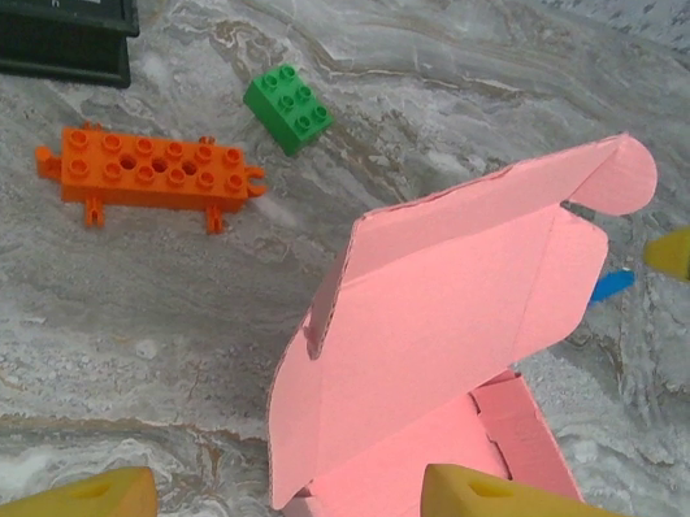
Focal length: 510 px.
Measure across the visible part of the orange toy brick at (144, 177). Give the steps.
True size ≈ 12.4 cm
Endpoints: (38, 171), (261, 185)
Size in the image = √((261 − 38)² + (185 − 171)²) = 223 px
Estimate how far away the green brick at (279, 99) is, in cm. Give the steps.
True size ≈ 4.8 cm
Endpoints: (261, 76), (312, 139)
Size in the image = √((312 − 261)² + (139 − 76)²) = 81 px
Depth = focal length × true size / size in the image = 510 × 4.8 / 81 = 30.2 cm
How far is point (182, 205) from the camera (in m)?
0.28
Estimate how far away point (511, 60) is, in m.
0.46
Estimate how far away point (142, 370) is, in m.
0.25
